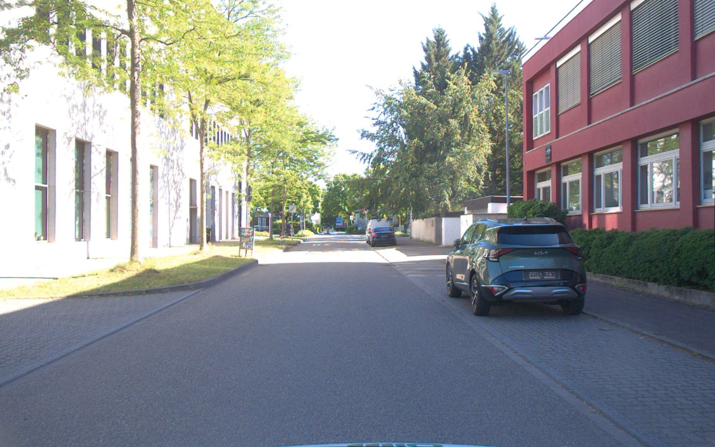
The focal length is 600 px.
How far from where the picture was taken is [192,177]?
40711mm

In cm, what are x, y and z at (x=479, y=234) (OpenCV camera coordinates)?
(217, 26, 1120)

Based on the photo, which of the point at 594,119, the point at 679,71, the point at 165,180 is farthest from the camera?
the point at 165,180

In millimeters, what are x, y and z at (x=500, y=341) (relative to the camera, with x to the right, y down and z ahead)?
(1855, 1576, 8149)

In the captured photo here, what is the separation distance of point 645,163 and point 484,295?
30.6 ft

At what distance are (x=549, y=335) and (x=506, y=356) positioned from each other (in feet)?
5.17

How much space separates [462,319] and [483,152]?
28.2 m

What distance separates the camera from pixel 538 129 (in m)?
25.3

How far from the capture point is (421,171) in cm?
3971

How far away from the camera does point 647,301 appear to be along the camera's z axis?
11356 mm

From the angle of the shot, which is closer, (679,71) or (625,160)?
(679,71)

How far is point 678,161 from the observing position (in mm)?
15207

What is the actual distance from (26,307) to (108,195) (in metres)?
16.5

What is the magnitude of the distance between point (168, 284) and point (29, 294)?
2968mm

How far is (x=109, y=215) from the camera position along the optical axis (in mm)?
27221

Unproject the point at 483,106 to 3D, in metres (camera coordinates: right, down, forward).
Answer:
(7.95, -7.17, 39.86)

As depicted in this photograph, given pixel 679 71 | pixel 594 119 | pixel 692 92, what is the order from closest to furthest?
1. pixel 692 92
2. pixel 679 71
3. pixel 594 119

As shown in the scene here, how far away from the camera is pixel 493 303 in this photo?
10.3 m

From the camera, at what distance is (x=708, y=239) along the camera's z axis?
35.6 feet

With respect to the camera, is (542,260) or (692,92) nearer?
(542,260)

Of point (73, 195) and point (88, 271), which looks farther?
point (73, 195)

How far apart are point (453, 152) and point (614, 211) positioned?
20.4 metres

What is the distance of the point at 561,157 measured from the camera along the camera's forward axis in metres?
22.2
